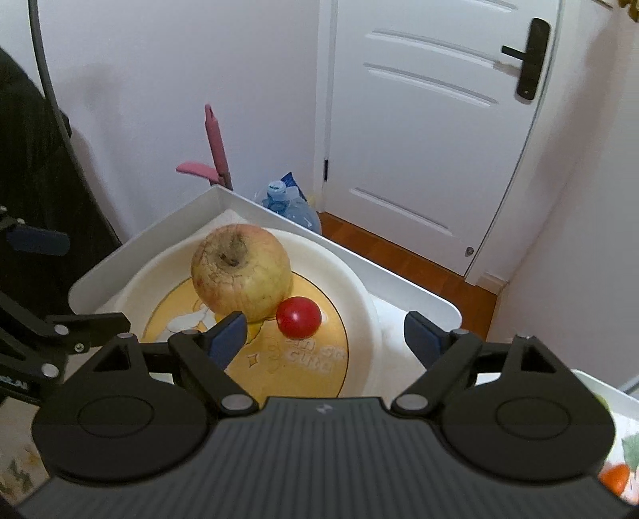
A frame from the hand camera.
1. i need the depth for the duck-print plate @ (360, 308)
Approximately 8.5 inches
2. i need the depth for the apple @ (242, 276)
Approximately 7.5 inches
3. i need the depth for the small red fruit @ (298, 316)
Approximately 8.1 inches
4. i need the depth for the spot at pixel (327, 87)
Approximately 42.3 inches
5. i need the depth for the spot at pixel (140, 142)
Approximately 24.1 inches
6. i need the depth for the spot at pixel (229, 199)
Approximately 11.8 inches
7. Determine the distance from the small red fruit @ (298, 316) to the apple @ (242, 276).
Approximately 2.0 inches
